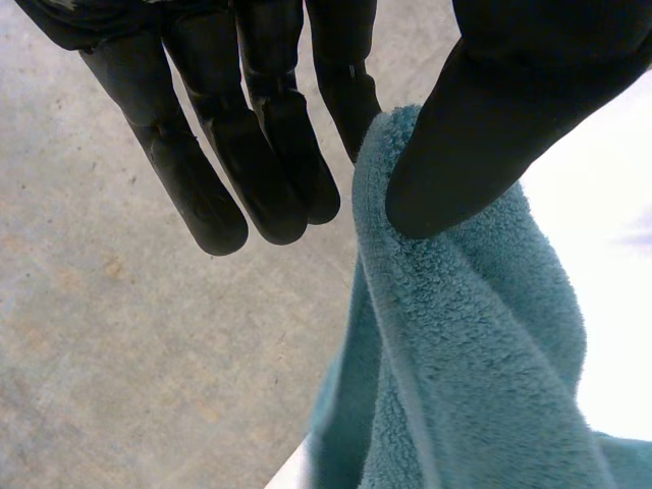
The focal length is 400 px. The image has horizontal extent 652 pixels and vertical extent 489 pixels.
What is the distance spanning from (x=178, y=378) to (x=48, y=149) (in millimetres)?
399

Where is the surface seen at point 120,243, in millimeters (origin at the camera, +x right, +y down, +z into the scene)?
(-317, -6, 611)

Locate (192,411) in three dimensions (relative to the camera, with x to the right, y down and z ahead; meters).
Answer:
(-0.210, 0.254, 0.619)

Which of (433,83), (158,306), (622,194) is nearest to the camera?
(622,194)

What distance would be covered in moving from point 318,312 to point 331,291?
1.65 inches

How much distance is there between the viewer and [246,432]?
0.638 meters

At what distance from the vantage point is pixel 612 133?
2.157ft

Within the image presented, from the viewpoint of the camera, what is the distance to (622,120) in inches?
26.33

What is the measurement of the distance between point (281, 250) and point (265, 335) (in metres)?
0.144

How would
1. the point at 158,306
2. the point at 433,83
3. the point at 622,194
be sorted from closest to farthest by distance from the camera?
1. the point at 622,194
2. the point at 158,306
3. the point at 433,83

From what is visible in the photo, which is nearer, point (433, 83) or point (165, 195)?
point (165, 195)

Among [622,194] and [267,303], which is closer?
[622,194]

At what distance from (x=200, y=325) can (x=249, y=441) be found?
0.665 feet

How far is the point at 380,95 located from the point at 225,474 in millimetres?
706

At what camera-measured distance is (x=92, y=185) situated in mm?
607

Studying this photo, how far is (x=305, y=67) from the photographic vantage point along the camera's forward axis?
0.714m

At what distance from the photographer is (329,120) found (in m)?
0.720

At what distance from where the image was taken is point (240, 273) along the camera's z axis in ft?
2.156

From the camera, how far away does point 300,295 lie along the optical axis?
0.680 m

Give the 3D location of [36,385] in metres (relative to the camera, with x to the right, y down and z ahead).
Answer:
(-0.416, 0.197, 0.567)

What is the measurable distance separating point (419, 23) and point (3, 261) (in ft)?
2.705

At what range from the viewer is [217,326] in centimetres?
64.0

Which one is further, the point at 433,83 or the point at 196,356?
the point at 433,83
